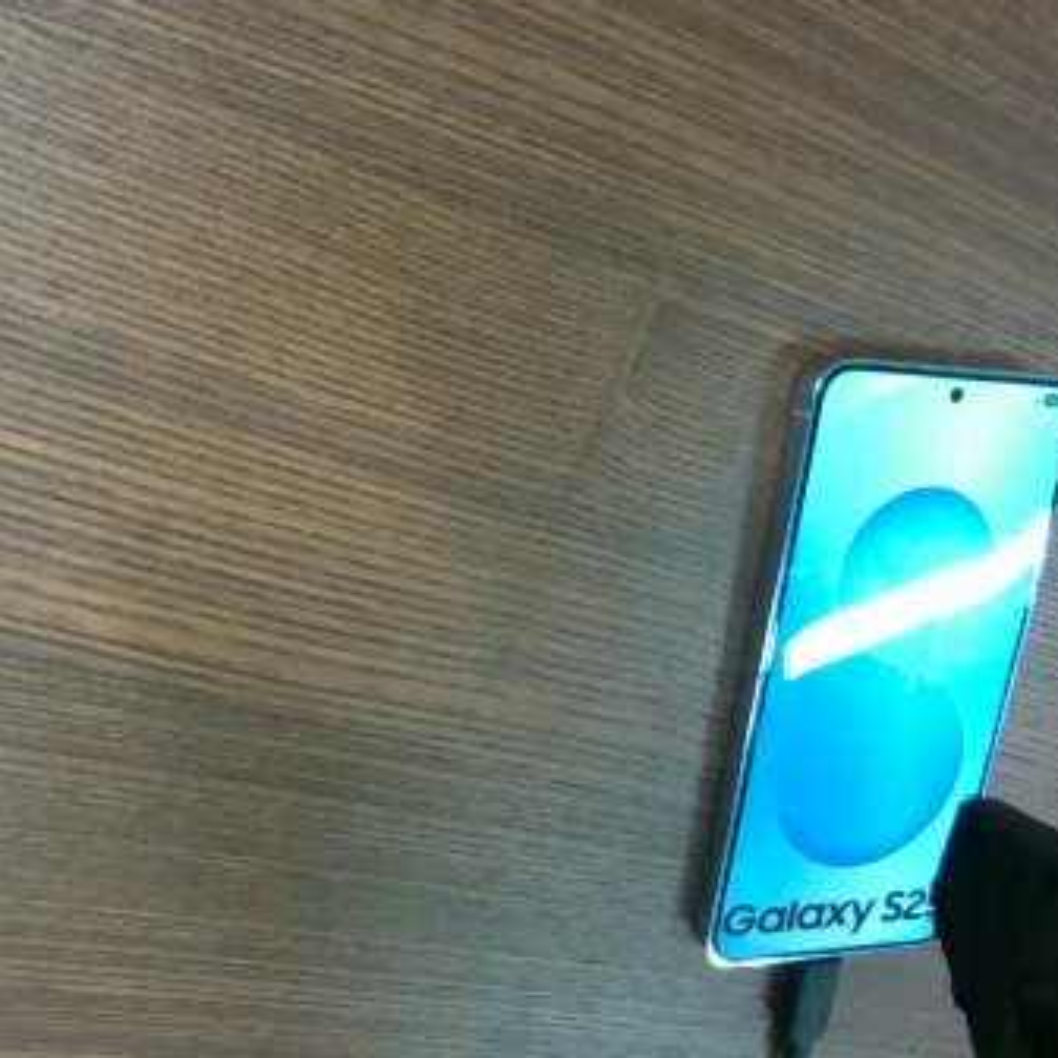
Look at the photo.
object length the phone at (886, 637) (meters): 0.144
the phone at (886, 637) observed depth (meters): 0.232
